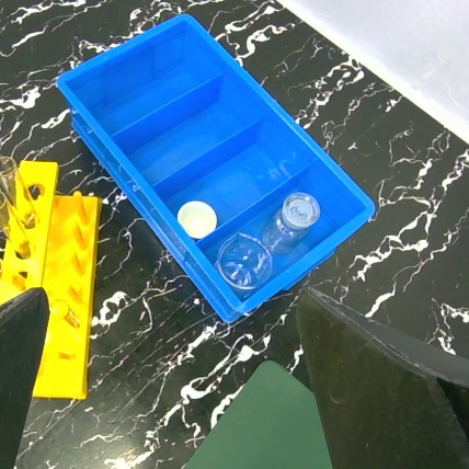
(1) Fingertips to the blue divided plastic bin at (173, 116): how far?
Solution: 44.2 centimetres.
